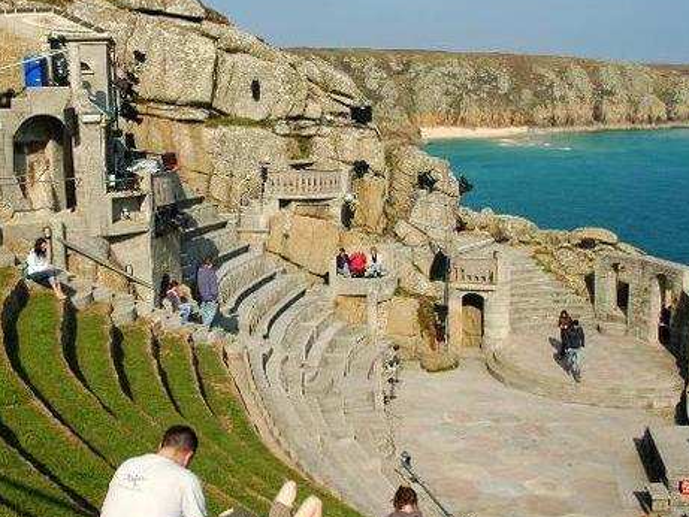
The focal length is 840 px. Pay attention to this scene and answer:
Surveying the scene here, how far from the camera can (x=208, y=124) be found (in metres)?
34.9

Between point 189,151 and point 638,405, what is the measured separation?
19964mm

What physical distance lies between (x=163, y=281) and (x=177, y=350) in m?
5.40

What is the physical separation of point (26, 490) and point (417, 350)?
20.1 m

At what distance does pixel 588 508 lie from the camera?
18.1 meters

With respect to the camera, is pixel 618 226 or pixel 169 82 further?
pixel 618 226

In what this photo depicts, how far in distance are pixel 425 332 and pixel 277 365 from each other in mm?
9039

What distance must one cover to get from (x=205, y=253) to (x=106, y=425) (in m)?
15.4

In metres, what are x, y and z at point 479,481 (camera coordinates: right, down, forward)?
(2.99, 4.98, 19.15)

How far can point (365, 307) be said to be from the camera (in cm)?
2810

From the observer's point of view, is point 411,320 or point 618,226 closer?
point 411,320

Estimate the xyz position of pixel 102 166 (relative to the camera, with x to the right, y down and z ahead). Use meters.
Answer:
(-6.03, -2.29, 20.61)

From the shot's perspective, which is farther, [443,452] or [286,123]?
[286,123]

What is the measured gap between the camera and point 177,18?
1448 inches

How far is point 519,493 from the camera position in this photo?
61.2 ft

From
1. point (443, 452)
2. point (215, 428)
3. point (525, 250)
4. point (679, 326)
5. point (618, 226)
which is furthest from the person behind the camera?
point (618, 226)

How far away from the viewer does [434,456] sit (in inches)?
805

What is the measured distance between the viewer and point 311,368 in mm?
22733

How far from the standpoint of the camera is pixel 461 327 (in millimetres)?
28899

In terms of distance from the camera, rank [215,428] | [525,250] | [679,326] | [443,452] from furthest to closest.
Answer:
[525,250] → [679,326] → [443,452] → [215,428]

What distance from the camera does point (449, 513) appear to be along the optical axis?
17077mm

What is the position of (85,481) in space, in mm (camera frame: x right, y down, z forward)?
(-3008, 2598, 9707)

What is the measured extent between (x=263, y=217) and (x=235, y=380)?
13.6 m
